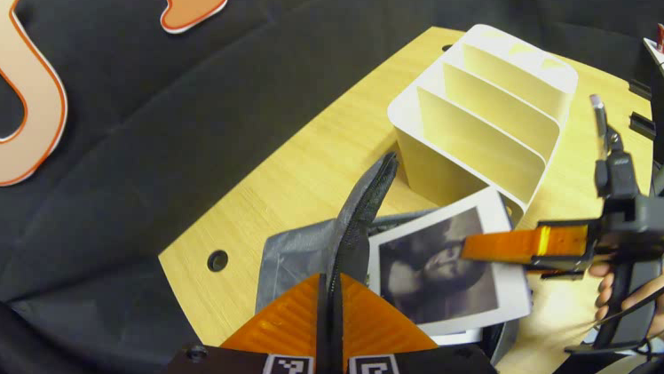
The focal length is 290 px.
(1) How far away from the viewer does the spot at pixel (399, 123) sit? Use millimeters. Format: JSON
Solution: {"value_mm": 395}
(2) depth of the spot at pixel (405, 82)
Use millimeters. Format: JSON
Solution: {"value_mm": 691}
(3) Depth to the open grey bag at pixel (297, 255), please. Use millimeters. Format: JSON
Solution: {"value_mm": 448}
